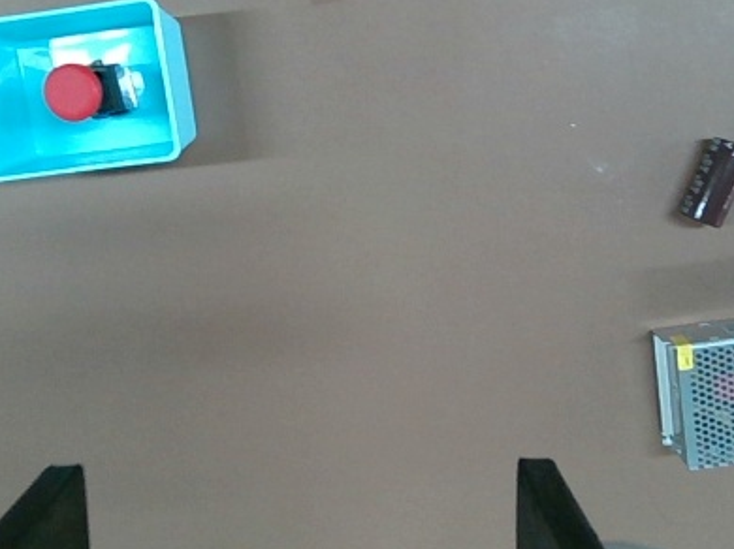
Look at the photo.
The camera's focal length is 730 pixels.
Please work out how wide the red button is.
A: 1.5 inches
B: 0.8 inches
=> A: 1.5 inches
